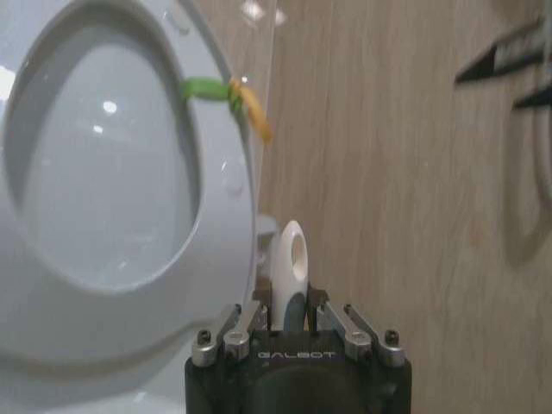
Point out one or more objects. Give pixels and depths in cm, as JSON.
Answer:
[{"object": "brush", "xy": [291, 260], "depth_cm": 20.3}]

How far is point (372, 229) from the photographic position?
61.2 centimetres

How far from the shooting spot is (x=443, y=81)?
0.534 meters

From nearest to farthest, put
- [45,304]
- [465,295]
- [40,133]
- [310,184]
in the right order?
[45,304]
[40,133]
[465,295]
[310,184]

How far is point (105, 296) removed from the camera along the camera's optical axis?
0.290 m

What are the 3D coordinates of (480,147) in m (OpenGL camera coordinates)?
(0.351, 0.082, -0.477)

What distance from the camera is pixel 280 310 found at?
0.197 m

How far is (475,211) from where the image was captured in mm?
472

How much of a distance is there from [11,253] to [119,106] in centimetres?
20.6

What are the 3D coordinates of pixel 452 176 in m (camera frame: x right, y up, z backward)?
(0.318, 0.046, -0.504)

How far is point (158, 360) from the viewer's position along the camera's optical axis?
34.7 centimetres

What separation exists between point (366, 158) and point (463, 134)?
193mm

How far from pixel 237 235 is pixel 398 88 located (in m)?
0.440

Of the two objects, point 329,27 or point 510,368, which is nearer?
point 510,368

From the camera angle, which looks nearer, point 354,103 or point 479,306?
point 479,306

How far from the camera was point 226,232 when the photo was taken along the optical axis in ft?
1.277

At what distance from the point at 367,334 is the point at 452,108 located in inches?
20.10

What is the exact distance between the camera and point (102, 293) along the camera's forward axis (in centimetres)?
28.8
